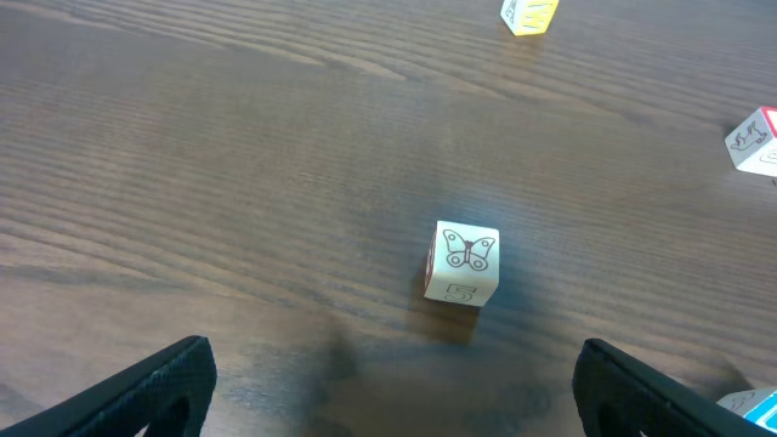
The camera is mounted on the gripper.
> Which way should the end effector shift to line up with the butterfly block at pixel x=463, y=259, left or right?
right
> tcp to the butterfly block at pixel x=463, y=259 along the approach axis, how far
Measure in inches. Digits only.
3.2
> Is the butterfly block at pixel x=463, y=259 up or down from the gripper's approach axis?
down
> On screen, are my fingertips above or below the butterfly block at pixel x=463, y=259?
below
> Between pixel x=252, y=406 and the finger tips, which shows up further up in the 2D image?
the finger tips
